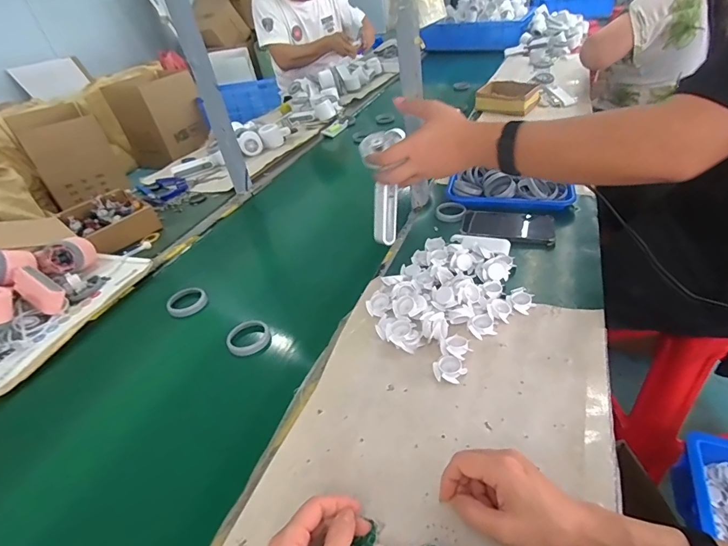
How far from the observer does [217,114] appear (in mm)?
880

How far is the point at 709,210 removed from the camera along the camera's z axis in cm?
59.2

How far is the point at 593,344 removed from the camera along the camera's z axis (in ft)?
1.602

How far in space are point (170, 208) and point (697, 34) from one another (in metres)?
1.473

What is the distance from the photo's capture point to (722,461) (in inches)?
26.68

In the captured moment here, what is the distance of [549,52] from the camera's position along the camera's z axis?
158.1 cm

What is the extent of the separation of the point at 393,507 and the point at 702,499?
0.617 m

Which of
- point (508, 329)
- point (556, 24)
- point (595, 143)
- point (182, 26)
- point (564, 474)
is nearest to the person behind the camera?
point (564, 474)

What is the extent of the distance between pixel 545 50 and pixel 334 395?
66.84 inches

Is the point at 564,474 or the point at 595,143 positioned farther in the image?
the point at 595,143

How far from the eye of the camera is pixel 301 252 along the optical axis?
1147 mm

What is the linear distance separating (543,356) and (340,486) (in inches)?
11.12

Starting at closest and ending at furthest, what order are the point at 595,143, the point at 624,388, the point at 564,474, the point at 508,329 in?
the point at 564,474 → the point at 595,143 → the point at 508,329 → the point at 624,388

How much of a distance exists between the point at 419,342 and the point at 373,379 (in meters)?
0.079

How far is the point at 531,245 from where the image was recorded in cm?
67.6

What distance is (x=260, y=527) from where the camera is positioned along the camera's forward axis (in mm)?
397

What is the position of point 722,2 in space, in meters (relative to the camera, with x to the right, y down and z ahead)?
(1.016, -0.767, 1.053)

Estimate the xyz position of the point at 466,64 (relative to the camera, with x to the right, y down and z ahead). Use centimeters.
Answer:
(50.7, -102.3, 196.9)

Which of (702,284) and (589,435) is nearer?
(589,435)

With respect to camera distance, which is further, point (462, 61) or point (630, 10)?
point (462, 61)

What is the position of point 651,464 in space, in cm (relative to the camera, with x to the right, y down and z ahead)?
(64.7, 43.3, 85.4)

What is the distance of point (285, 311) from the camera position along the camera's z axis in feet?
3.726

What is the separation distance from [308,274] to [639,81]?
1.146 meters
